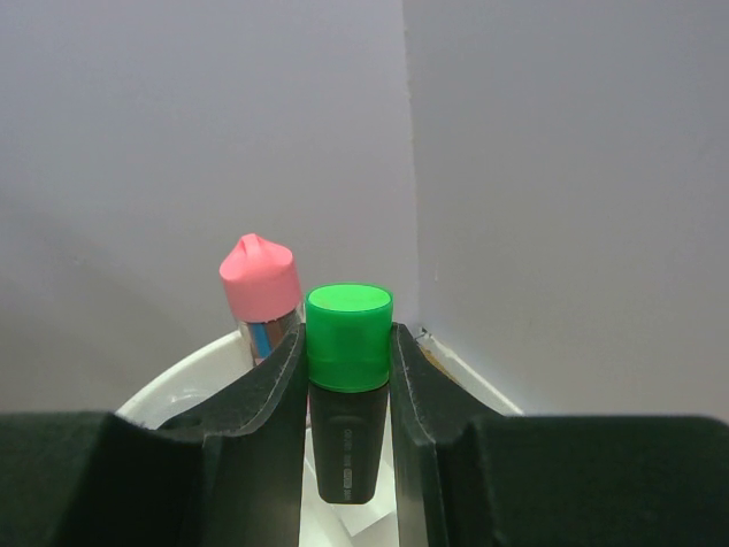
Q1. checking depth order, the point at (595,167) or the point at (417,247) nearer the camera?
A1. point at (595,167)

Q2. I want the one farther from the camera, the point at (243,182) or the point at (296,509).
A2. point at (243,182)

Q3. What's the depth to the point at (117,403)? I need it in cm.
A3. 54.3

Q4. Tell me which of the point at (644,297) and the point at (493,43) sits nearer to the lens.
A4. point at (644,297)

